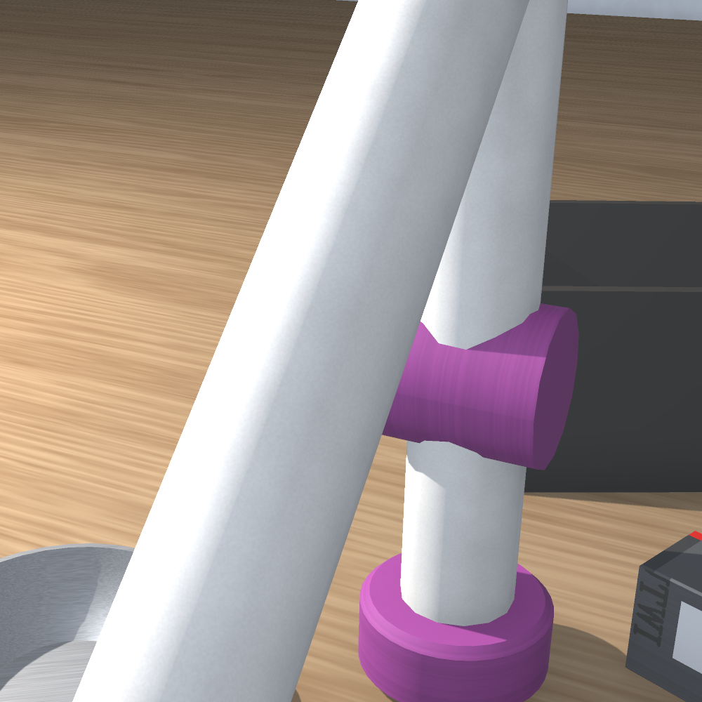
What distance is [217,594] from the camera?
0.243 metres

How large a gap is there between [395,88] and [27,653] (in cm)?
30.5

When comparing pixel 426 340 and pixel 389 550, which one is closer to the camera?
pixel 426 340

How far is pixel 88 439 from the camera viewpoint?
0.664 meters

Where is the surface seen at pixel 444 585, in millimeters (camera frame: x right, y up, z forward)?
(37, -94, 434)

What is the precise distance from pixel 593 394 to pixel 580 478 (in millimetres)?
52

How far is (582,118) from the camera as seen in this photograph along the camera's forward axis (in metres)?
1.799

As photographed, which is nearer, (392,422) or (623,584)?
(392,422)

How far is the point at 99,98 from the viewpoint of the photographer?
1.881 m

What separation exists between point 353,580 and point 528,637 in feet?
0.382

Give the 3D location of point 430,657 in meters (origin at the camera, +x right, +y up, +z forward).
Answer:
(0.031, -0.120, 0.427)

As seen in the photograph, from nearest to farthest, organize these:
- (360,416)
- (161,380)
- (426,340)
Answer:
(360,416)
(426,340)
(161,380)

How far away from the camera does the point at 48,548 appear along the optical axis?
48.4cm

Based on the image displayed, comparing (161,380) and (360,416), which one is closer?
(360,416)

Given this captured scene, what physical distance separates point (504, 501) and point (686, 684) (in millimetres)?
114

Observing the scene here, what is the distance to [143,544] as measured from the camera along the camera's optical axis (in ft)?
0.844

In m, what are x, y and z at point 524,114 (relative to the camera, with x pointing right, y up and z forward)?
(0.058, 0.079, 0.366)

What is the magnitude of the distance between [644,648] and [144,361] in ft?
1.434

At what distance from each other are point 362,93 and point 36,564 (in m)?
0.288

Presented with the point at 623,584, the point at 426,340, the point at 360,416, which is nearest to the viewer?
the point at 360,416

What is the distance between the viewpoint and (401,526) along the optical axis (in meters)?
0.577

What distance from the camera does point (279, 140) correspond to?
61.79 inches

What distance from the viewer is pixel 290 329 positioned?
266mm
